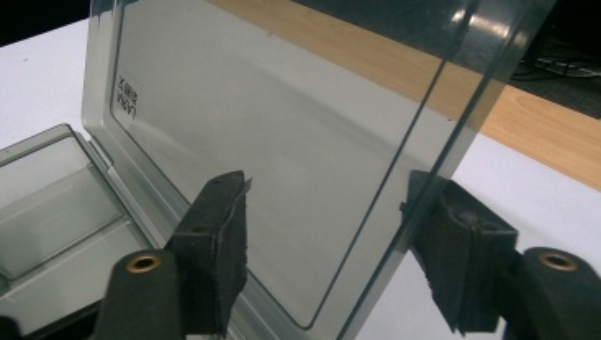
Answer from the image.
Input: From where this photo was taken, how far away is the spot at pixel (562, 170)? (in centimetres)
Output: Approximately 23.7 cm.
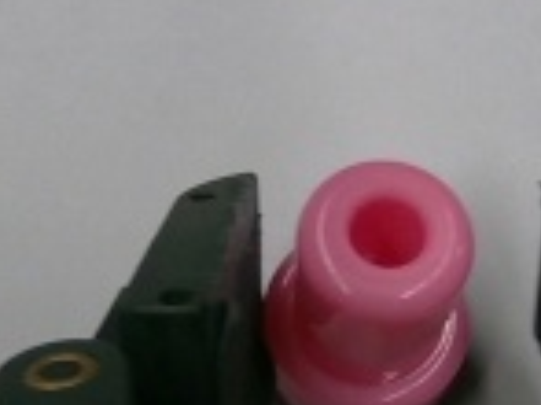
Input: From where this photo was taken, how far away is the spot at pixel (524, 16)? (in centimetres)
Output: Approximately 13.5 cm.
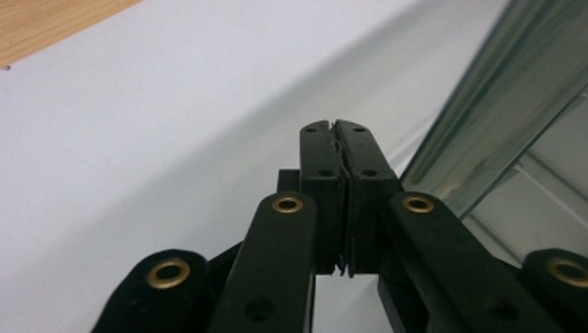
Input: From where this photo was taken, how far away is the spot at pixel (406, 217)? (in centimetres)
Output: Approximately 7.3 cm.
